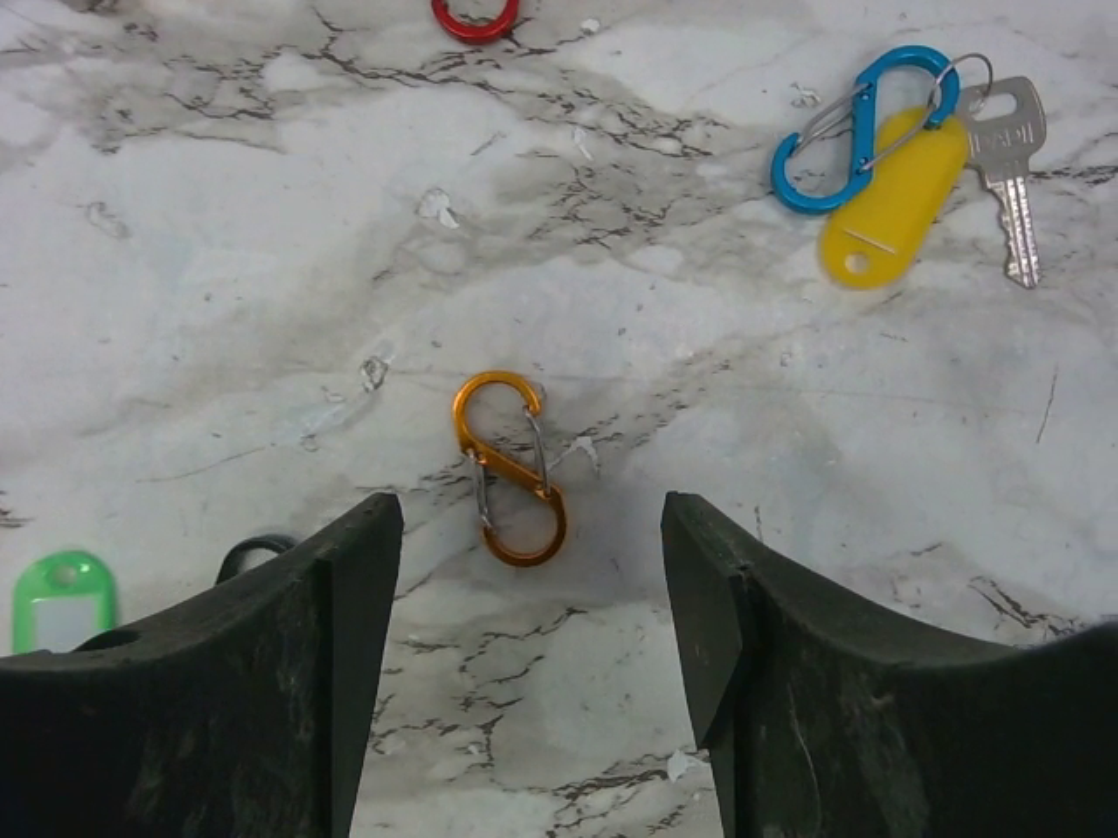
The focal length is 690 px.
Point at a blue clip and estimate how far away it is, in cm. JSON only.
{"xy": [930, 60], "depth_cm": 16.6}
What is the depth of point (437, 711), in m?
0.185
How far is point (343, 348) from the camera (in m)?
0.178
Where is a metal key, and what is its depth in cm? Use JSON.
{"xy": [1003, 140], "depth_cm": 17.4}
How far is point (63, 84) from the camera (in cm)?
17.3
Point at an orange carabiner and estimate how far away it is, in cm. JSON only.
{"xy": [483, 454], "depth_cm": 17.9}
